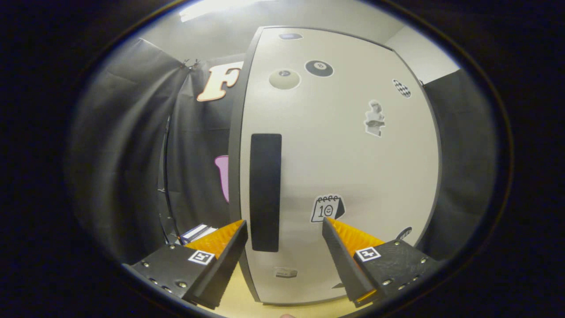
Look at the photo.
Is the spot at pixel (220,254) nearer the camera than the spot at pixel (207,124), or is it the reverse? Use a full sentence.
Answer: Checking the spot at pixel (220,254) against the spot at pixel (207,124), the one with less depth is the spot at pixel (220,254).
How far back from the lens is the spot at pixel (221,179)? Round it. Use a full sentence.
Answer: Relative to the camera, the spot at pixel (221,179) sits at a depth of 67 centimeters.
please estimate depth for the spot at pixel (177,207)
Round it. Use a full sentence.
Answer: From the lens, the spot at pixel (177,207) is about 63 centimeters away.
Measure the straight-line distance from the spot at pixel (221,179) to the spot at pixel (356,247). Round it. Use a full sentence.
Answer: The spot at pixel (221,179) and the spot at pixel (356,247) are 69 centimeters apart.
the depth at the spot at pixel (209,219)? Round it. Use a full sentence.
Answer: The scene depth at the spot at pixel (209,219) is 67 centimeters.
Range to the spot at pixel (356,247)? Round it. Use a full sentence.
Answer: The spot at pixel (356,247) lies at roughly 8 centimeters from the camera.
